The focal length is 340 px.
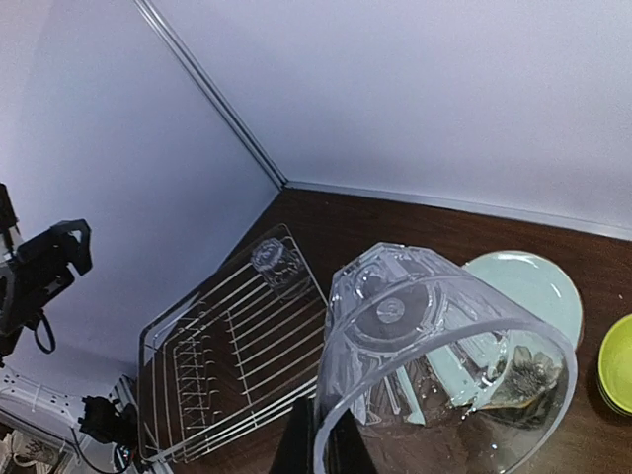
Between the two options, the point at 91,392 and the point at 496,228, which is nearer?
the point at 496,228

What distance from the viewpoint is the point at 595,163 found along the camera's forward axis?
0.349 metres

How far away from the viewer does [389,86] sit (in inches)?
19.43

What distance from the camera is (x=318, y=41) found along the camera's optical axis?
495mm

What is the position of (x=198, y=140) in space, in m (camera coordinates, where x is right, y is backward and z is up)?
(-0.314, -0.804, 0.243)

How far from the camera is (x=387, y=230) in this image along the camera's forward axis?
63.2cm

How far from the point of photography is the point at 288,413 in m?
0.474

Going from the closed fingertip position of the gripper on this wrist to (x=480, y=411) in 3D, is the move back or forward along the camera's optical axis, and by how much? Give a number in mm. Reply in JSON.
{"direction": "forward", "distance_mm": 19}

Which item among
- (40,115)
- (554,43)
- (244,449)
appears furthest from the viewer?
(40,115)

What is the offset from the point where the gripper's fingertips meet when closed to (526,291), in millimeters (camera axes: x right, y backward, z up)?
(251, -262, -15)

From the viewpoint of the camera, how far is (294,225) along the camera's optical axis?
79.6 cm

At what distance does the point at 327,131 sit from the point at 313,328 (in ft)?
1.308

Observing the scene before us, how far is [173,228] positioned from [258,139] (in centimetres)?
33.0

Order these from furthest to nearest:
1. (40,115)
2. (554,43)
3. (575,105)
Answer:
(40,115), (575,105), (554,43)

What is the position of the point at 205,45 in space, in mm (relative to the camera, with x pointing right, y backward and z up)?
(-266, -662, 438)

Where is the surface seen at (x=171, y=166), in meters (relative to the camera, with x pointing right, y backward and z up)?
(-0.371, -0.766, 0.170)

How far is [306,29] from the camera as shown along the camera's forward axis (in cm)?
48.5

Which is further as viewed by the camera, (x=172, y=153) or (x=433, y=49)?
(x=172, y=153)

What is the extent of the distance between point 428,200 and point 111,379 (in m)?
0.891

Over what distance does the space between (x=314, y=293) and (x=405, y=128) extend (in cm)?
33.5

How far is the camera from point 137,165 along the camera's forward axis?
706 mm

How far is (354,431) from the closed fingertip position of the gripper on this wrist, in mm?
22

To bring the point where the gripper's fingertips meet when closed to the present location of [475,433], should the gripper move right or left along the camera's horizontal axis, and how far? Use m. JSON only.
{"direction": "right", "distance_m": 0.059}

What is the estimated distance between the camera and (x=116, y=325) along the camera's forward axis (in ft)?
2.344

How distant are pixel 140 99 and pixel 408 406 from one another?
0.822 meters

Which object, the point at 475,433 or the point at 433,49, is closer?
the point at 475,433

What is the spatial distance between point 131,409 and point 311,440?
796 millimetres
